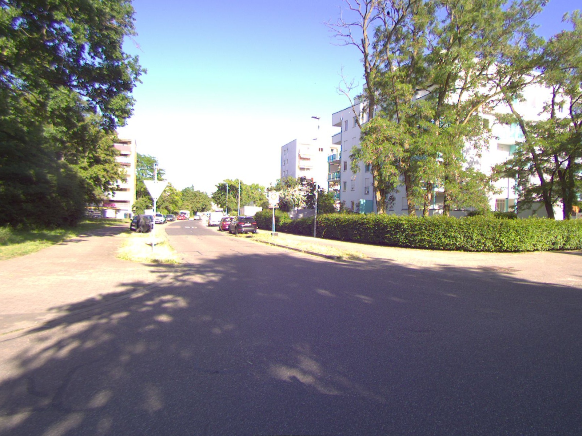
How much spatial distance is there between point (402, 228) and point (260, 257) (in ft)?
27.5

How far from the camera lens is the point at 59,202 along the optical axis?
24857mm

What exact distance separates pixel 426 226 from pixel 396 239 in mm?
1866

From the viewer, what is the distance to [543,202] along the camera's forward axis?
27.9m

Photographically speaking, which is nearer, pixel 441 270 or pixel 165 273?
pixel 165 273

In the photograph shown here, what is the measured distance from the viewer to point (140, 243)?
16.3 meters

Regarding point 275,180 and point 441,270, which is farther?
point 275,180

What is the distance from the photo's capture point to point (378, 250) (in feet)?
52.8

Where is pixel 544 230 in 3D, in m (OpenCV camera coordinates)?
(12.08, 0.57, 17.00)

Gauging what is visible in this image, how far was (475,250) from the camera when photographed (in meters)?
16.4

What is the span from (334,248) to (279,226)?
1895cm

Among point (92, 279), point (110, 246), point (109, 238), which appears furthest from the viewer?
point (109, 238)

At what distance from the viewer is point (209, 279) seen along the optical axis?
28.7 feet

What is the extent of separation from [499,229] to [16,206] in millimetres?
27621

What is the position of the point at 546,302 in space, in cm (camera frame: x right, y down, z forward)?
(482, 155, 673)

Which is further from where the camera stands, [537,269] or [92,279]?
[537,269]

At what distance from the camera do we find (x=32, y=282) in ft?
25.3

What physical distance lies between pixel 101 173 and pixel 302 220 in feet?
76.1

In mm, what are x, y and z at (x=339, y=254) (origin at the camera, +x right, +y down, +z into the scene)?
(2007, 1432, 14683)

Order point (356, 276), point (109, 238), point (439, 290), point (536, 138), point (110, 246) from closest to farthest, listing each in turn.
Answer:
point (439, 290)
point (356, 276)
point (110, 246)
point (109, 238)
point (536, 138)

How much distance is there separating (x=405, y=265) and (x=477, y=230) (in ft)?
19.9

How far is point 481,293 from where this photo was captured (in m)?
7.59

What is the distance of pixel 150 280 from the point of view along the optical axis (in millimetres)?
8661
